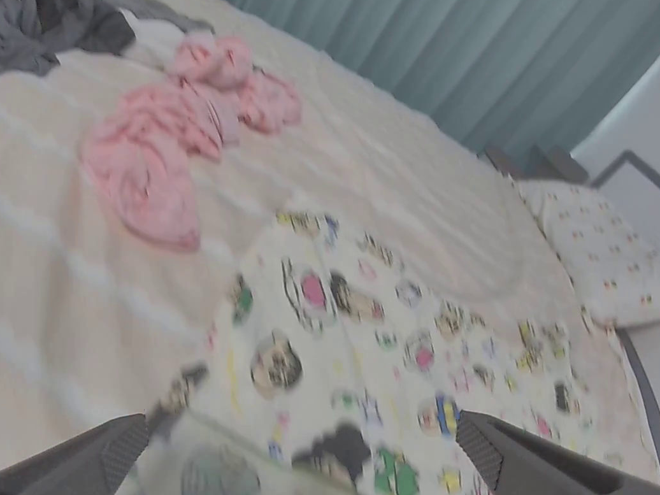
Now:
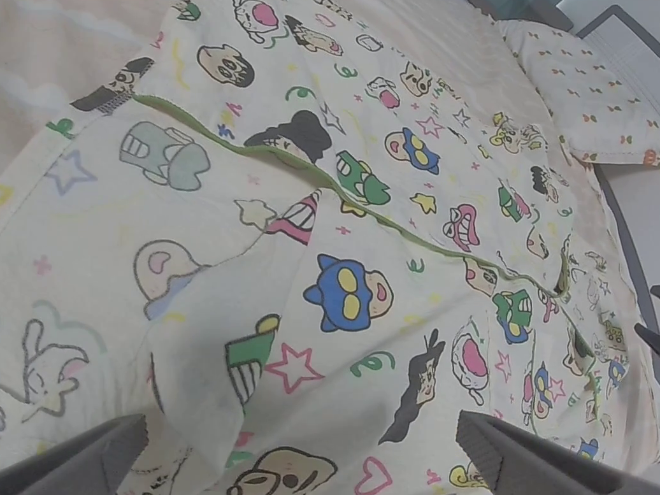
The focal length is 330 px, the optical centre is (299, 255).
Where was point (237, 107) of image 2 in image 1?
[285, 417]
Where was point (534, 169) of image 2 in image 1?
[557, 386]
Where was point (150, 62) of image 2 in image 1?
[204, 370]
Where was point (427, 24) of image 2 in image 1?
[456, 221]
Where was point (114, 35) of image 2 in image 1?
[168, 327]
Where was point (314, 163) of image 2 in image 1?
[354, 483]
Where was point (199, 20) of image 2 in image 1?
[251, 310]
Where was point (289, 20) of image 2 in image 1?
[334, 280]
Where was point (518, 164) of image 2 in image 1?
[542, 384]
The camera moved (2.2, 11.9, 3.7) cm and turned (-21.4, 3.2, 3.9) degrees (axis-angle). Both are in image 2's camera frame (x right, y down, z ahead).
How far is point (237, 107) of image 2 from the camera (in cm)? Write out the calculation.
Match in image 1: (285, 417)
Lens distortion: too large to triangulate
Estimated depth: about 19.1 cm
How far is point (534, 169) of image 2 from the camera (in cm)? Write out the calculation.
Match in image 1: (557, 386)
Lens distortion: too large to triangulate
Estimated depth: about 36.3 cm
